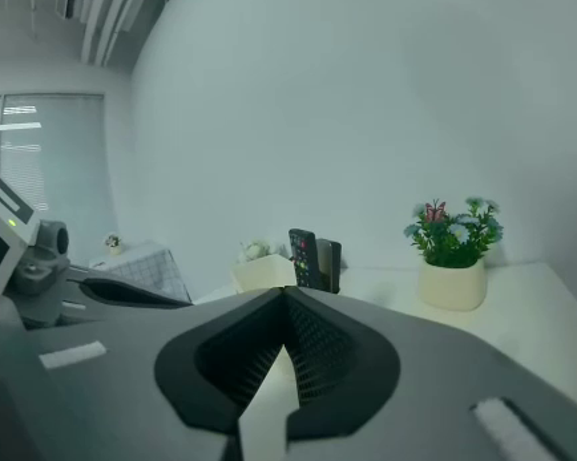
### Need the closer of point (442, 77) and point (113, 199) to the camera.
point (442, 77)

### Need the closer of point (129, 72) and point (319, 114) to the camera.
point (319, 114)

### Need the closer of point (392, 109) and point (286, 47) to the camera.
point (392, 109)

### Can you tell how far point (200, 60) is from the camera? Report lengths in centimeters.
approximately 69.4 cm

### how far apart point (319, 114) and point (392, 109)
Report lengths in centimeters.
approximately 18.9 cm

